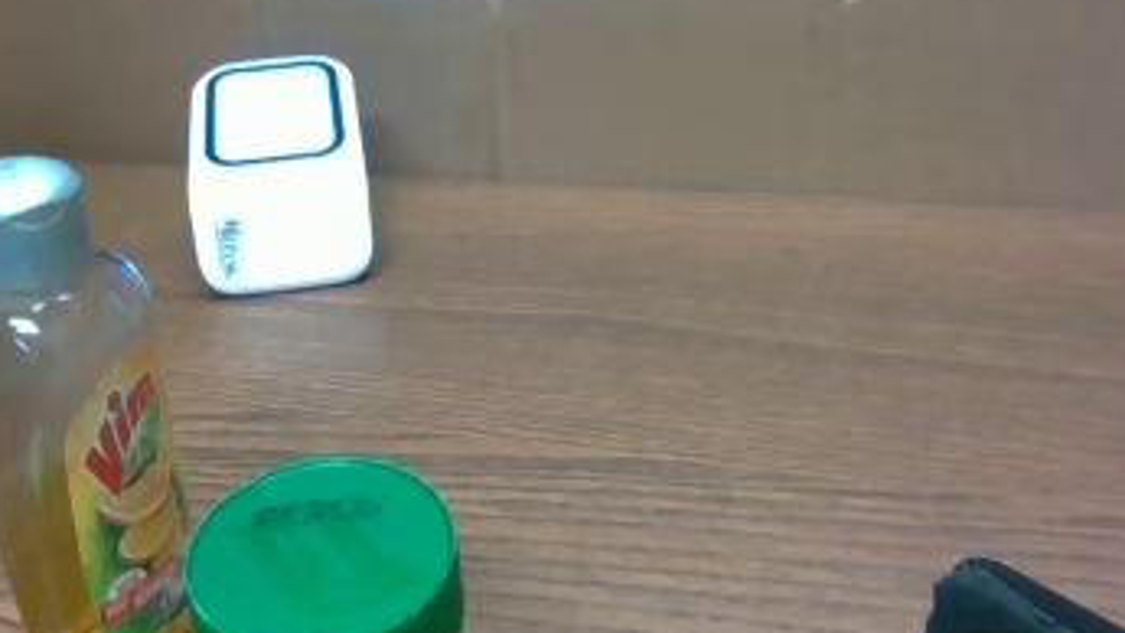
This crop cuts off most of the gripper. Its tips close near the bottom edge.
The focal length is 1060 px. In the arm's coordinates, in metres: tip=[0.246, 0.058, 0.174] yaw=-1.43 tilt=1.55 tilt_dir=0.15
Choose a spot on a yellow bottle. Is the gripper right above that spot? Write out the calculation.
Yellow bottle: at (60, 386)
Spot straight below the gripper: below the image
Offset right in the image ~ -0.100 m
Offset up in the image ~ 0.151 m
Image right, in the arm's axes = (cos(yaw), sin(yaw)) = (cos(-1.43), sin(-1.43)) = (0.140, -0.990)
Image up, in the arm's axes = (-sin(yaw), cos(yaw)) = (0.990, 0.140)
Move = offset right * image right + offset up * image up = -0.100 * (0.140, -0.990) + 0.151 * (0.990, 0.140) = (0.135, 0.120) m
Goal = tip + move = (0.246, 0.058) + (0.135, 0.120) = (0.381, 0.178) m
Distance to move = sqrt(0.135**2 + 0.120**2) = 0.181 m
Lined up (within 0.02 m)? 0.181 >= 0.02, so no
